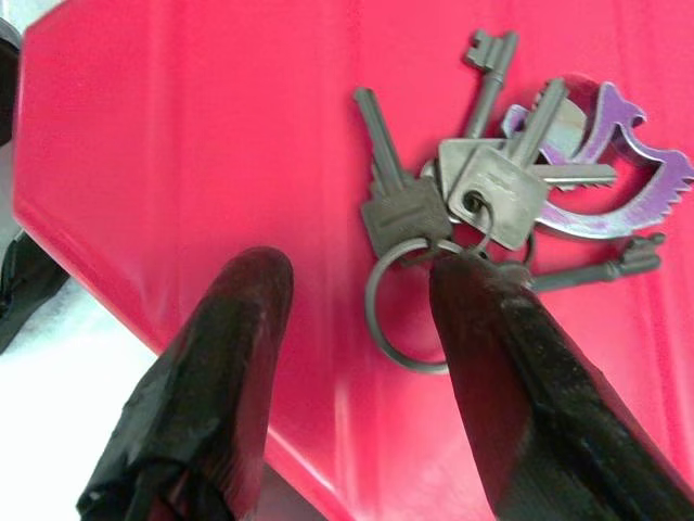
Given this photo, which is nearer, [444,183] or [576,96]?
[444,183]

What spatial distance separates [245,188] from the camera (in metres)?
0.13

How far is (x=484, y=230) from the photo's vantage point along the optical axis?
0.361ft

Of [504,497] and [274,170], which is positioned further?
[274,170]

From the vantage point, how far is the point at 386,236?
110mm

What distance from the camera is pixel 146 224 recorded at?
0.407 ft

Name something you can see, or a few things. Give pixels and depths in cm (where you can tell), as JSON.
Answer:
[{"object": "purple charm", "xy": [608, 163], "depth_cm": 12.5}, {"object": "key ring", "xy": [395, 297]}]

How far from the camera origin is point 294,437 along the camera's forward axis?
110 millimetres

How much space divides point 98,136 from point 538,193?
0.412 feet

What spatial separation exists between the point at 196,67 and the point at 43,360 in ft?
1.83

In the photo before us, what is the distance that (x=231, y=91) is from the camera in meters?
0.13

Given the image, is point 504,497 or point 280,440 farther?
point 280,440

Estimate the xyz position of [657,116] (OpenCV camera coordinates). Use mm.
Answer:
(98, -42, 135)

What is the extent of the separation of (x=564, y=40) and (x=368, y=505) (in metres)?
0.15

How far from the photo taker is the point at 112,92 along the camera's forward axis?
0.13 metres

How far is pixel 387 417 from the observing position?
11.2cm

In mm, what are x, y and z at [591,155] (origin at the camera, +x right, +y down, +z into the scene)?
(68, -26, 119)

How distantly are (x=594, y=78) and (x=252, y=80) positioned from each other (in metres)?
0.11
